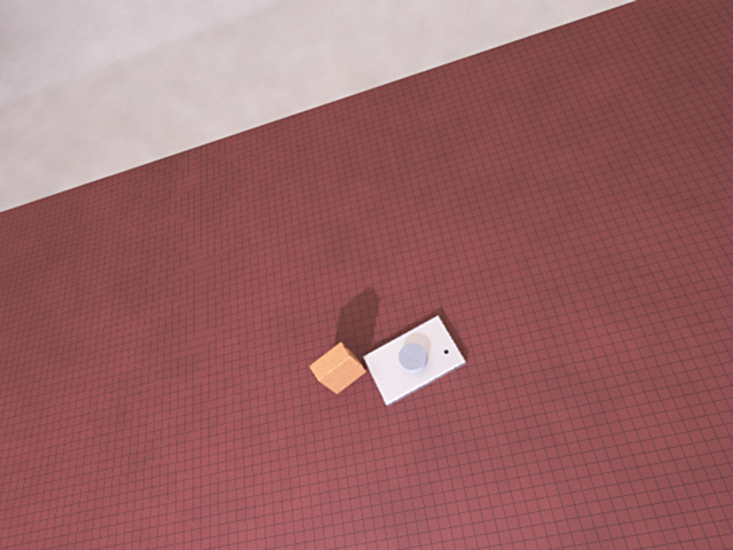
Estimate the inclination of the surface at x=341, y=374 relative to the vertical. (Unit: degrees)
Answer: 0
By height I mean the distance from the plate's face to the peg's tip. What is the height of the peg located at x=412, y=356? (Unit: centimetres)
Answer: 0.9
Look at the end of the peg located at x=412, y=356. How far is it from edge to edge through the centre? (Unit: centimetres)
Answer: 2.6
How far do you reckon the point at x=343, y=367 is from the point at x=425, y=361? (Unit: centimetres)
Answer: 7.5
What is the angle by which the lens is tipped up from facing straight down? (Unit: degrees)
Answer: 30
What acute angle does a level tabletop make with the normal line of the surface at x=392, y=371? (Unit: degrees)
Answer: 90
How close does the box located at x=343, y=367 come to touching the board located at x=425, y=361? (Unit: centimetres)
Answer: 0.4
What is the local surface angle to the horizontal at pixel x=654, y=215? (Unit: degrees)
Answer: 0
